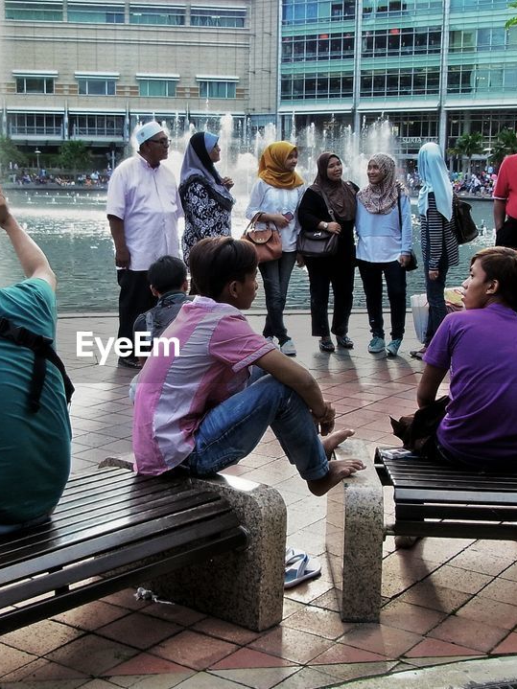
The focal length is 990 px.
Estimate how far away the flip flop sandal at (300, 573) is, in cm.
408.2
